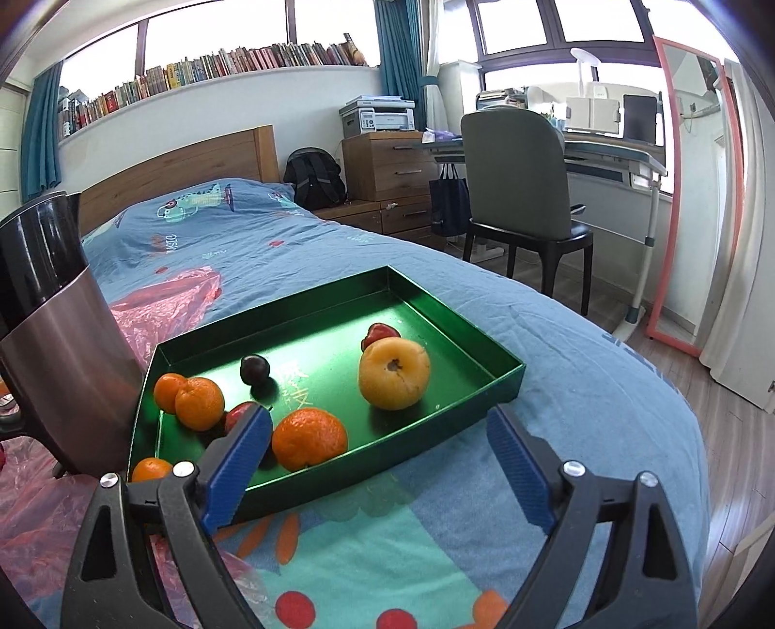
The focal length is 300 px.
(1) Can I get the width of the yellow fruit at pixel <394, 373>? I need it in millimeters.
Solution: approximately 50 mm
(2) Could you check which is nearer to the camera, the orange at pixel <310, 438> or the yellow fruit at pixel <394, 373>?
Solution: the orange
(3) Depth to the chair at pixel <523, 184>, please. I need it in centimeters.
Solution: approximately 80.6 cm
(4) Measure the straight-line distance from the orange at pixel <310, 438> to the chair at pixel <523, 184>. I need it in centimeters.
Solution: approximately 97.4 cm
